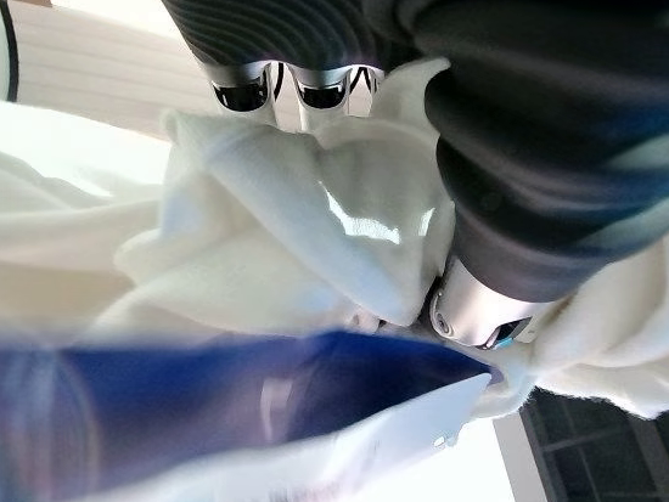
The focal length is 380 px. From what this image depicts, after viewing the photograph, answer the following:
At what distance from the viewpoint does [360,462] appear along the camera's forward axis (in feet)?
0.272

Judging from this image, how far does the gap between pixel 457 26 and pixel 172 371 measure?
0.280 feet

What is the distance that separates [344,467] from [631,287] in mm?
72

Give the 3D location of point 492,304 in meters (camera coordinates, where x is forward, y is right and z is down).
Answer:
(0.066, 0.028, 0.010)

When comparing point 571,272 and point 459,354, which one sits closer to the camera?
point 571,272

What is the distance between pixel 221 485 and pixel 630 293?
96 mm

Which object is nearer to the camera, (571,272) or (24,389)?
(571,272)

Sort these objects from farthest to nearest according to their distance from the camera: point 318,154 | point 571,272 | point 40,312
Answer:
point 40,312 → point 318,154 → point 571,272

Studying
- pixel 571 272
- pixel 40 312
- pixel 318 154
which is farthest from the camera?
pixel 40 312

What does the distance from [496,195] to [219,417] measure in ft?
0.246

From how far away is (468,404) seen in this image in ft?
0.287

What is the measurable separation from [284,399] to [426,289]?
0.136 feet

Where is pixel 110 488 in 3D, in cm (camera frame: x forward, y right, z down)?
(8.0, -4.7, 5.0)

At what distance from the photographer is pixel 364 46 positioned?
0.067 m

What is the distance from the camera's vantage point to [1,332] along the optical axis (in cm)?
9.4

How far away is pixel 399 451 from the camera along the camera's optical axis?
0.278 feet

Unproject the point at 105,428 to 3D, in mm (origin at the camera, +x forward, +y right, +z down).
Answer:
(83, -49, 39)

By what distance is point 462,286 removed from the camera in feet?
0.226

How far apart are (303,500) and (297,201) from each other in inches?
2.60

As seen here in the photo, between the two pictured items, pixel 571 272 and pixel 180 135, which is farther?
pixel 180 135

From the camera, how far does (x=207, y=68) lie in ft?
0.342

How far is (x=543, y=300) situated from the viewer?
0.059 m

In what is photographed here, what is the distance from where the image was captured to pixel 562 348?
0.271 ft
